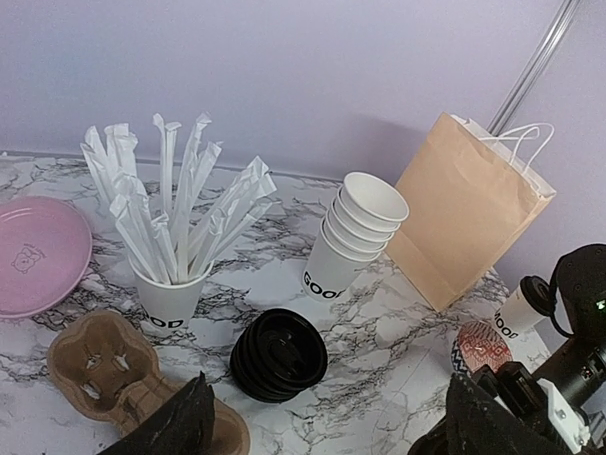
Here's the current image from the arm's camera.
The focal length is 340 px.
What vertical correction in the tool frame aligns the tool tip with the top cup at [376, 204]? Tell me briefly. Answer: It's 63mm down.
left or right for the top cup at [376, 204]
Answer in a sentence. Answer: The top cup at [376, 204] is positioned to the gripper's right.
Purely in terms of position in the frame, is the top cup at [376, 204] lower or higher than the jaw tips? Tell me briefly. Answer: In the frame, the top cup at [376, 204] appears higher than the jaw tips.
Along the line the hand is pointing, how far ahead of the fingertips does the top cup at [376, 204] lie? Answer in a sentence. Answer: Along where the gripper points, the separation between its tips and the top cup at [376, 204] is 317mm.
